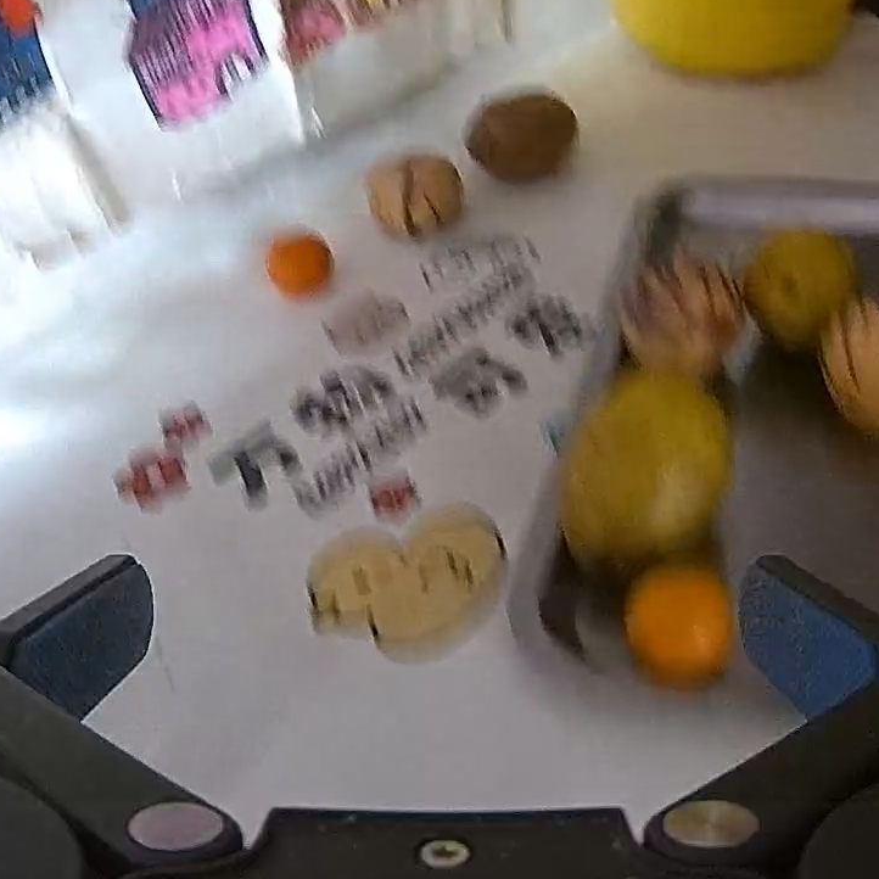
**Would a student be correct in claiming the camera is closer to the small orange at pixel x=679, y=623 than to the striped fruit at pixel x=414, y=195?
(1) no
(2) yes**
(2) yes

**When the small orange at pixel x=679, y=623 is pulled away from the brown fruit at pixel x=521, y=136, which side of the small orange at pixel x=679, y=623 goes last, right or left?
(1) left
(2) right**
(1) left

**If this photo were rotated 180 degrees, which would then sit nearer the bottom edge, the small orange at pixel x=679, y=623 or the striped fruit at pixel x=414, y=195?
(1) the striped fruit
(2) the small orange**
(1) the striped fruit

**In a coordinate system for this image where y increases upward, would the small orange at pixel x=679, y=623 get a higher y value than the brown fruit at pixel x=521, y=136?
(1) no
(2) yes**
(1) no

